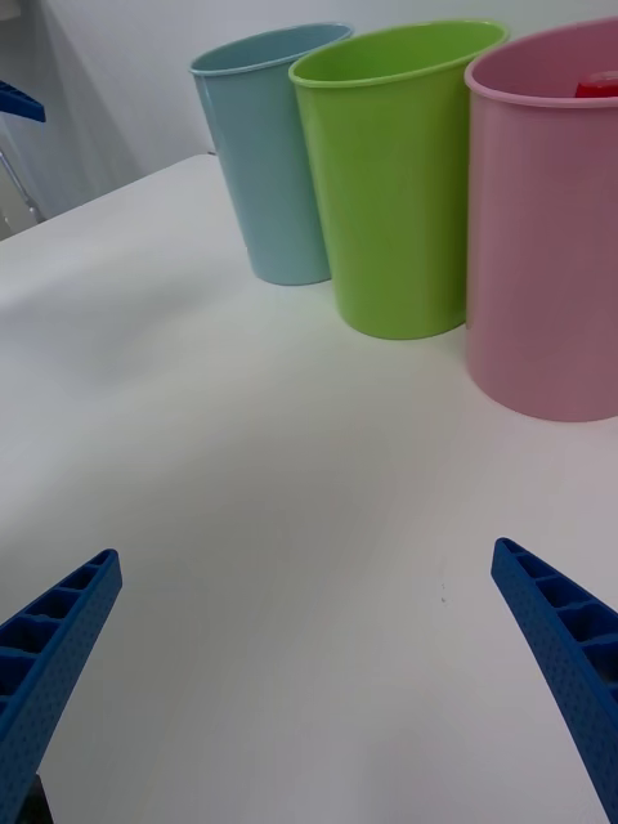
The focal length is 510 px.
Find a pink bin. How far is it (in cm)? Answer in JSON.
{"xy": [543, 247], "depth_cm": 30.1}
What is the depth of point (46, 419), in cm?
49.1
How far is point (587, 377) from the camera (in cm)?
34.9
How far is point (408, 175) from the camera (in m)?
0.373
